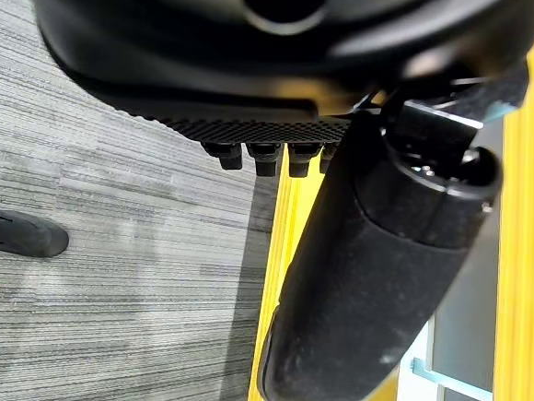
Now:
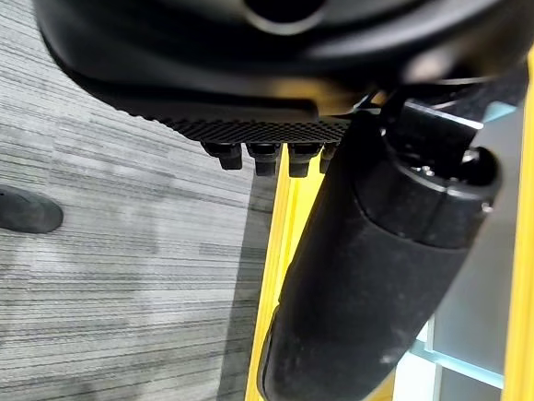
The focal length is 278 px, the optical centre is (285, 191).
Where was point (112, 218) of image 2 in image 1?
[116, 240]
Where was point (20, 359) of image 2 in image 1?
[23, 381]
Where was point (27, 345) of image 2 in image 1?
[30, 367]
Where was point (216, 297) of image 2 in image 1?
[216, 317]
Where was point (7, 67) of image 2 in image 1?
[19, 99]
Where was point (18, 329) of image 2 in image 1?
[23, 352]
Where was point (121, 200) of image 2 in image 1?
[125, 223]
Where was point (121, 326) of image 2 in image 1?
[122, 348]
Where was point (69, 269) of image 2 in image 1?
[73, 292]
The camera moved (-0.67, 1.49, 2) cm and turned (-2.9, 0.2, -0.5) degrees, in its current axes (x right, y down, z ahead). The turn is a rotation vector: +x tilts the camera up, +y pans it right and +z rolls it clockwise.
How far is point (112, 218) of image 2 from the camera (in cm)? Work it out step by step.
Match in image 1: (116, 240)
Lens distortion: small
With the camera's turn undone = (116, 240) rotated by (2.9, -0.2, 0.5) degrees = (116, 224)
Disparity in y = 224 - 218 = 6 px, too small to triangulate
Depth: about 51.9 cm
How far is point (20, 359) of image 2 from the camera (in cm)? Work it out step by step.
Match in image 1: (23, 381)
Lens distortion: too large to triangulate
Depth: about 44.3 cm
